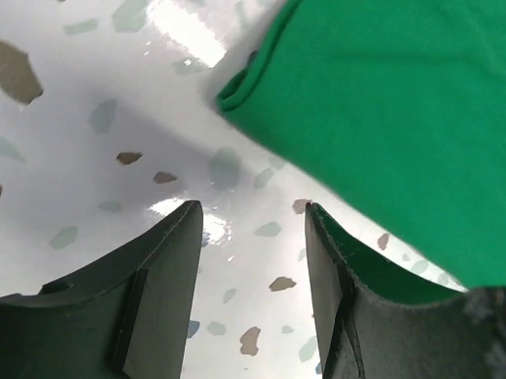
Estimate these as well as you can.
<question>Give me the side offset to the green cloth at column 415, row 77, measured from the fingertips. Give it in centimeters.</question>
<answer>Right 8.0 centimetres.</answer>
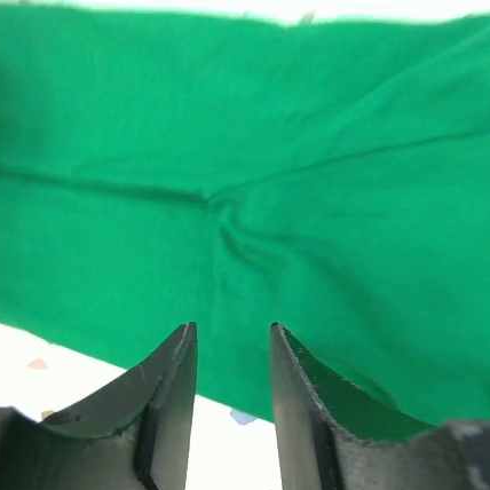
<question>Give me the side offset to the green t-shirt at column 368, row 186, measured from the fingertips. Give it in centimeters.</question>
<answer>Right 6.4 centimetres.</answer>
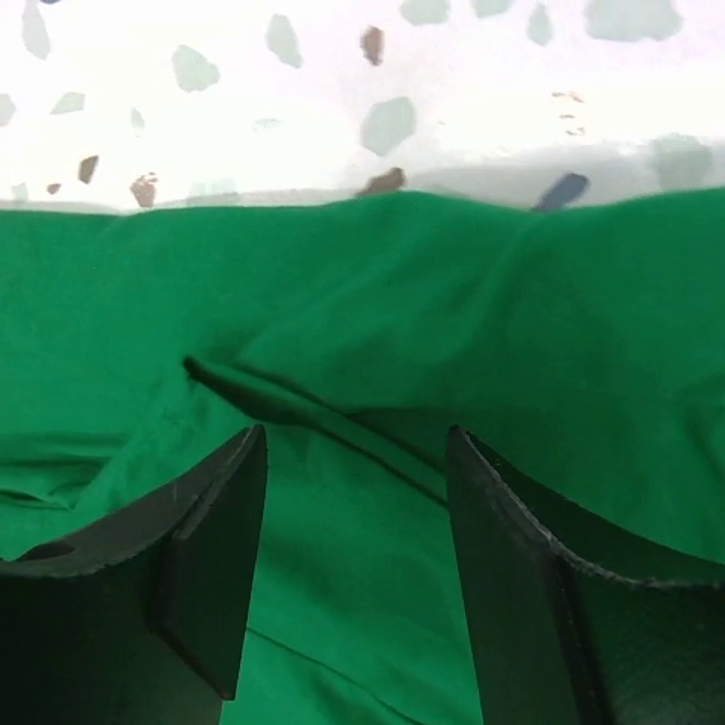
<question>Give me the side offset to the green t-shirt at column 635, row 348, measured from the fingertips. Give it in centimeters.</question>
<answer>Right 5.9 centimetres.</answer>
